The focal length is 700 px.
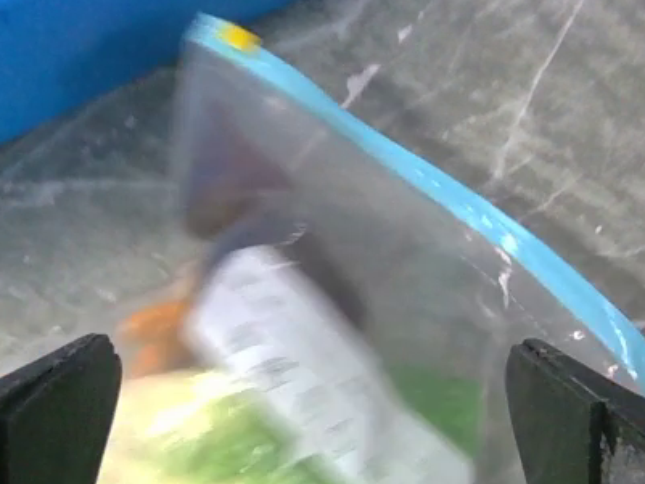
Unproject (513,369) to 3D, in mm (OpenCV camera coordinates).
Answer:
(39, 26, 141)

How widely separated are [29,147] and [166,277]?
0.126m

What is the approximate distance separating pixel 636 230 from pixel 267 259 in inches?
7.51

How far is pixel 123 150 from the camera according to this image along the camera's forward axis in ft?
1.332

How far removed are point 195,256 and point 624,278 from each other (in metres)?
0.217

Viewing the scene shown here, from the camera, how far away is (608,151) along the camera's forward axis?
0.346 metres

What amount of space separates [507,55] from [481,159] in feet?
0.202

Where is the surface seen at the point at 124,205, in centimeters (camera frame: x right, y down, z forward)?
(-11.1, -2.1, 39.5)

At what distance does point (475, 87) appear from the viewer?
1.220 ft

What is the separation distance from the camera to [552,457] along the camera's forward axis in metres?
0.115

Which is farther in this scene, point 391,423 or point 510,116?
point 510,116

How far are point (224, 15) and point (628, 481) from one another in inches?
13.99

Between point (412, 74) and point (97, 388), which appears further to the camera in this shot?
point (412, 74)

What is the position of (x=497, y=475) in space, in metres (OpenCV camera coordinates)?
(0.077, 0.102, 0.299)

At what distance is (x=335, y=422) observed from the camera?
23.4cm

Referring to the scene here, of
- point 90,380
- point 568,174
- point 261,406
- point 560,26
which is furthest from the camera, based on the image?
point 560,26

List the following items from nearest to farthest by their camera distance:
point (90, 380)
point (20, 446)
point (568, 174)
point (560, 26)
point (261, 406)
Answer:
1. point (20, 446)
2. point (90, 380)
3. point (261, 406)
4. point (568, 174)
5. point (560, 26)

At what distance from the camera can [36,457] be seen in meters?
0.109

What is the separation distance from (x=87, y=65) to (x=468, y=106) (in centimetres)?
20.6

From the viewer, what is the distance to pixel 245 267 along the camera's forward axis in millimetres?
242

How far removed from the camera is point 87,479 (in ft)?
0.428

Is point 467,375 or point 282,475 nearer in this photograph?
point 282,475

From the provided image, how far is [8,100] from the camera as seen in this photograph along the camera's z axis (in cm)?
38.2
